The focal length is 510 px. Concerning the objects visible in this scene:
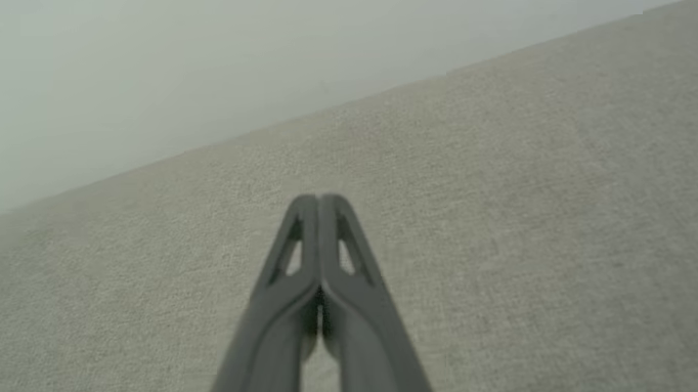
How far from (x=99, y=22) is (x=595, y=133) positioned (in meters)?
0.578

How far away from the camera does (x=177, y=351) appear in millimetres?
257

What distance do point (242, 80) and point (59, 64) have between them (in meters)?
0.246

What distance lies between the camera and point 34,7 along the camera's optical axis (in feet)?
1.936

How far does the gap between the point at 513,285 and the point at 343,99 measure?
0.467 m

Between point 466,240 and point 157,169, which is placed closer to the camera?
point 466,240

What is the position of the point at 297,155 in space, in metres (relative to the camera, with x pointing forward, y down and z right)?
(0.392, -0.033, -0.041)

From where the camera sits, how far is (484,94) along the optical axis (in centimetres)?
37.4

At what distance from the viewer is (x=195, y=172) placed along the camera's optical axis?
17.00 inches

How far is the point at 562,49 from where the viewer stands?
15.90 inches

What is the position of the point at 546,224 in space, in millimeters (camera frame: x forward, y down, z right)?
(249, 14, 95)

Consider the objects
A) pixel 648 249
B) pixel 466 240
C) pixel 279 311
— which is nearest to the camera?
pixel 279 311

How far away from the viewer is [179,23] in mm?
601

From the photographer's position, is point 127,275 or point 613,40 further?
point 613,40

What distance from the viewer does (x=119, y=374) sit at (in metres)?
0.258

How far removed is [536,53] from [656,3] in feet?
0.949

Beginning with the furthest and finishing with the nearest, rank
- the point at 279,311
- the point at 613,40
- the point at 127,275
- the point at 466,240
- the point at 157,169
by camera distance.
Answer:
the point at 157,169, the point at 613,40, the point at 127,275, the point at 466,240, the point at 279,311

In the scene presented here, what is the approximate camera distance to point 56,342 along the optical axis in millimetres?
295

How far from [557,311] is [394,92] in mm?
280

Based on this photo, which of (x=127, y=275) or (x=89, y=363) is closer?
(x=89, y=363)

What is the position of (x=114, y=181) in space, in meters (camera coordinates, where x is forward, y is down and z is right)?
(0.490, -0.015, -0.239)

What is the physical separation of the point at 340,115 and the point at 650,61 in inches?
9.10

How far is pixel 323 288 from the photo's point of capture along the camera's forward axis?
81 mm
